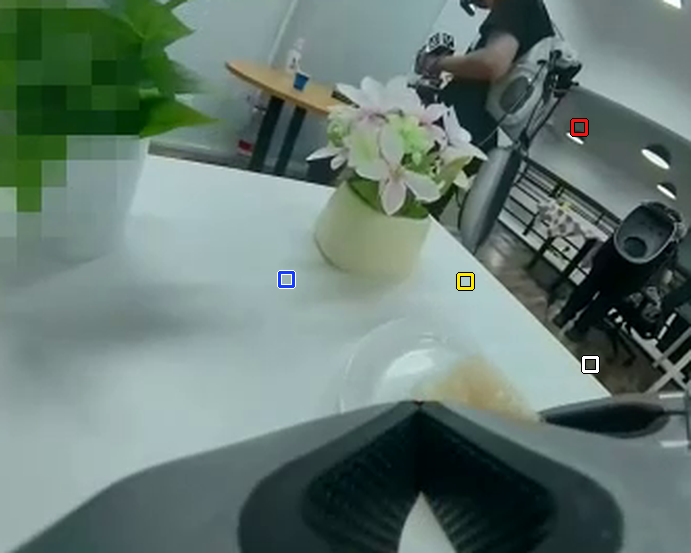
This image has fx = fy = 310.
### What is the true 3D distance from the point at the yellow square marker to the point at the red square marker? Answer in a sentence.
I'd say 4.368 m.

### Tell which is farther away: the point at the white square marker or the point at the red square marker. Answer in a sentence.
The point at the red square marker is deeper.

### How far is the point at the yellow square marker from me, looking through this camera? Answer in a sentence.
The point at the yellow square marker sits about 0.429 m away.

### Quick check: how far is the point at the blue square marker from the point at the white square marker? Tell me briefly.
Around 2.421 m, point to point.

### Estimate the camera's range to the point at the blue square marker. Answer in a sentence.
That's 0.287 m.

